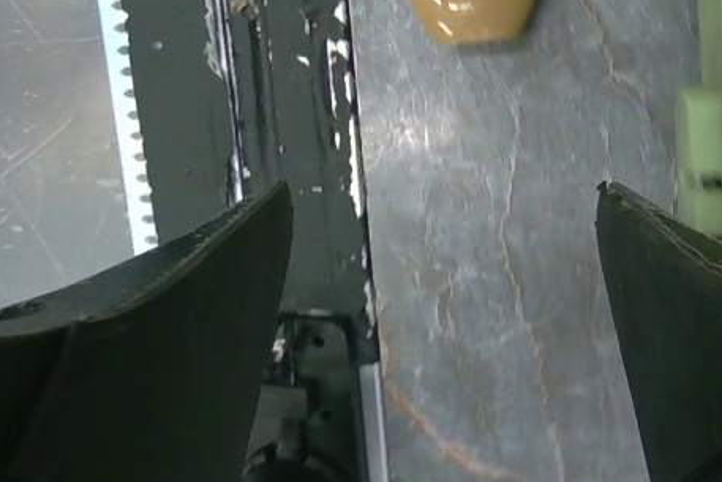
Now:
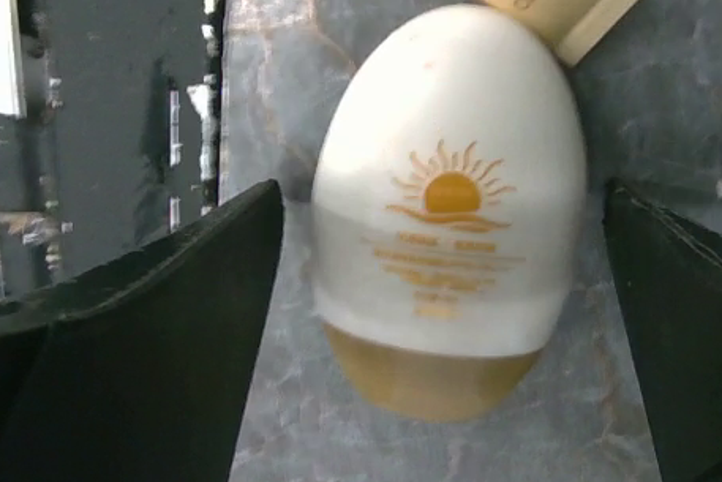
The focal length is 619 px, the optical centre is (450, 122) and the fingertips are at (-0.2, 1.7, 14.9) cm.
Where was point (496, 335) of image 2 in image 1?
out of view
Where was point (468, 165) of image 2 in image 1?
out of view
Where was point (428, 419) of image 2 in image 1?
[480, 38]
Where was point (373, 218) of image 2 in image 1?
out of view
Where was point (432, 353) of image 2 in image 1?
out of view
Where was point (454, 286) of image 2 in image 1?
out of view
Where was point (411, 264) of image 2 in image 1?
out of view
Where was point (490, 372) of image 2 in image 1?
out of view
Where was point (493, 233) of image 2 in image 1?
out of view
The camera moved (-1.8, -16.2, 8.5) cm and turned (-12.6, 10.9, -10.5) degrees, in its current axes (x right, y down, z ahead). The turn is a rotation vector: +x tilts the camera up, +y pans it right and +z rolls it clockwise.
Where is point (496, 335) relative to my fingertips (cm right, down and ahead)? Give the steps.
Same point in image 1: out of view, so can't triangulate
Estimated depth: about 13.8 cm
Right of the camera = (x - centre x) * depth / focal length = (496 - 450) * 13.8 / 619 = 1.0 cm
Down from the camera = (y - centre y) * depth / focal length = (335 - 122) * 13.8 / 619 = 4.7 cm
From the fingertips = (right, down, depth) - fingertips = (1.0, 4.7, 13.8) - (-0.2, 1.7, 14.9) = (1.2, 3.0, -1.1) cm
Between the fingers? maybe
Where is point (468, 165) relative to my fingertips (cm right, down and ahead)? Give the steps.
Same point in image 1: out of view, so can't triangulate
Estimated depth: about 12.6 cm
Right of the camera = (x - centre x) * depth / focal length = (468 - 450) * 12.6 / 619 = 0.4 cm
Down from the camera = (y - centre y) * depth / focal length = (165 - 122) * 12.6 / 619 = 0.9 cm
From the fingertips = (right, down, depth) - fingertips = (0.4, 0.9, 12.6) - (-0.2, 1.7, 14.9) = (0.6, -0.8, -2.3) cm
Between the fingers? no
